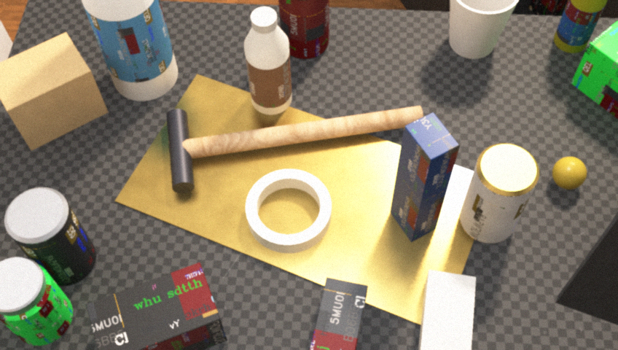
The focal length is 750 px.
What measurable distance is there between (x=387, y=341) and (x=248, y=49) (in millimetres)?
373

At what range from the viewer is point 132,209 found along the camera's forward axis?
0.92 meters

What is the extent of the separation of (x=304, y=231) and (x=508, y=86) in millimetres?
355

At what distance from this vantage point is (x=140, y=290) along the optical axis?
78.9 cm

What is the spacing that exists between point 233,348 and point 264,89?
0.32 m

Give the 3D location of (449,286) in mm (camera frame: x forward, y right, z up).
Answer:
(822, 154, -123)

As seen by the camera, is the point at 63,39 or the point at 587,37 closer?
the point at 63,39

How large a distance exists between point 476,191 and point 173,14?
0.52 m

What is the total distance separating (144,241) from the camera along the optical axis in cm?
89.5

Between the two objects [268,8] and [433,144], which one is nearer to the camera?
[433,144]

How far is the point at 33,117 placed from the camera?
3.018 feet

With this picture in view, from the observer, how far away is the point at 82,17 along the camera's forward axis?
1.08 m

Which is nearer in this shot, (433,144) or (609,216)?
(433,144)

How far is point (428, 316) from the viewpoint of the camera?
31.71 inches

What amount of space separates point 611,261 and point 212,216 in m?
0.46

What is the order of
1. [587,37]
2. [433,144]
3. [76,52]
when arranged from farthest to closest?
[587,37] > [76,52] > [433,144]

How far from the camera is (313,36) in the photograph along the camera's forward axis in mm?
991

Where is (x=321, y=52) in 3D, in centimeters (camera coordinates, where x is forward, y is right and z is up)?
(103.0, 1.8, 16.8)

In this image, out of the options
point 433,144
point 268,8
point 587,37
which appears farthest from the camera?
point 587,37

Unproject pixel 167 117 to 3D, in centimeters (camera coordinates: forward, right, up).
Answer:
(95.7, -18.0, 7.3)

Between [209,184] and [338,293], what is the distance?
0.23 metres

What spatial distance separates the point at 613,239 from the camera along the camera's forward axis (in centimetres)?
60.1

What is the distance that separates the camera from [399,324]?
0.84 m
